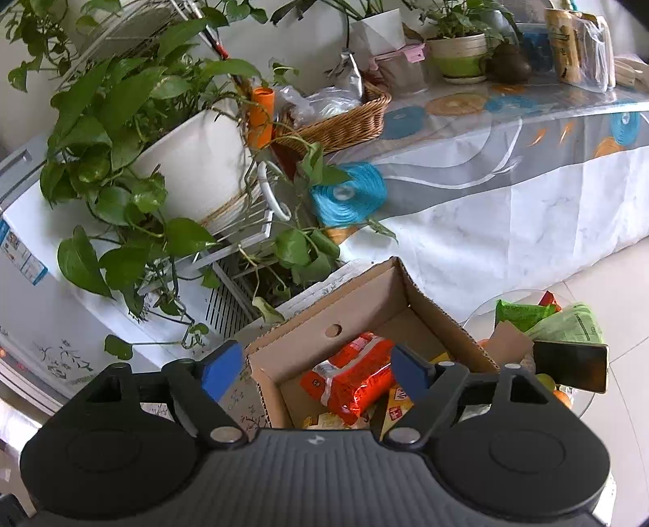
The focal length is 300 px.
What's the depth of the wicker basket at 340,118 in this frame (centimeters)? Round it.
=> 39 centimeters or so.
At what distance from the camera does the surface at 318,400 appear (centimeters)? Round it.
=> Roughly 28 centimeters.
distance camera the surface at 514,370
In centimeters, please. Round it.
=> It's about 8 centimeters away.
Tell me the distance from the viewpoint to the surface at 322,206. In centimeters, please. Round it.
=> The surface at 322,206 sits about 41 centimeters away.
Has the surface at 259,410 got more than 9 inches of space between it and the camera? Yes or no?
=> Yes
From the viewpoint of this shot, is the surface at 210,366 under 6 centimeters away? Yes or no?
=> No
